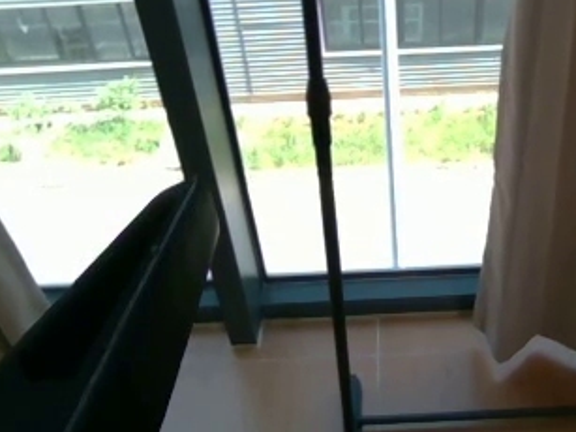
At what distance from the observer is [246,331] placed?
1575 mm

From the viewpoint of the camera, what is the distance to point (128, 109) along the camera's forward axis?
1429 mm

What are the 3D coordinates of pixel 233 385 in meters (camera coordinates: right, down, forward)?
(-0.125, 0.409, 1.523)

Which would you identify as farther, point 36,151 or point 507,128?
point 36,151

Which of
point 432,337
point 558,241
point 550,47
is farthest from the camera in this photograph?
point 432,337

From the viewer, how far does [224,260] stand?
1.424 metres

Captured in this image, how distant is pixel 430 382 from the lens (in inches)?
54.88

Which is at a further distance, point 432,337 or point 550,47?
point 432,337

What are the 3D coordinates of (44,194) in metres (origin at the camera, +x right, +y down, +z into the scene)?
(-0.569, -0.052, 1.581)

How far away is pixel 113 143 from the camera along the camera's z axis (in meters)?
1.487

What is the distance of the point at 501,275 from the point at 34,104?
1.067m

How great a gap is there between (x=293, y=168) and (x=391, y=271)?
399 millimetres

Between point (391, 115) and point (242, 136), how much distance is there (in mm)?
332

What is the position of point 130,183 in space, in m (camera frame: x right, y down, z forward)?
(-0.366, -0.080, 1.547)

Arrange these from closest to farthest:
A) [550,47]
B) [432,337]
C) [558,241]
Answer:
[550,47] → [558,241] → [432,337]

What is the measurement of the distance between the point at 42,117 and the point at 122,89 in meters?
0.199

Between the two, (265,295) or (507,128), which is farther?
(265,295)

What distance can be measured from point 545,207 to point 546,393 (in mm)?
465

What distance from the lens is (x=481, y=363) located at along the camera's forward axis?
1.400 meters

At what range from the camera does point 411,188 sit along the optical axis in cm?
144.7

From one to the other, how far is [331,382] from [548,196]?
2.295 feet

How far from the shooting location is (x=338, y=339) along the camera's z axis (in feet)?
3.364

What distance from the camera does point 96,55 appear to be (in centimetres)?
135.0
